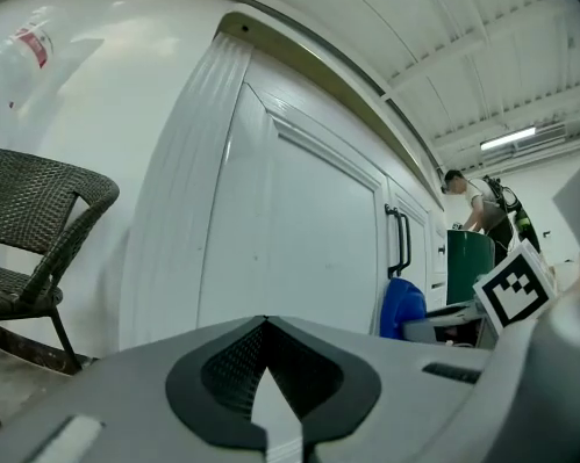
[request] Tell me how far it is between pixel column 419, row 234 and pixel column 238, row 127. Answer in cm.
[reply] 47.4 cm
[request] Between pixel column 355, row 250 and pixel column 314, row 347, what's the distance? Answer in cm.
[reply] 17.4 cm
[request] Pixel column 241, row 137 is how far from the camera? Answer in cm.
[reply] 14.1 cm
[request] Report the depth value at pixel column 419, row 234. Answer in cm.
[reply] 40.8 cm
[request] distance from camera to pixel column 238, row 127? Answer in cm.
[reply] 14.1 cm
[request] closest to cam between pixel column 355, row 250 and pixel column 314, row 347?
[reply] pixel column 314, row 347
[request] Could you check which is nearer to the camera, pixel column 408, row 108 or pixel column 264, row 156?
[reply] pixel column 264, row 156
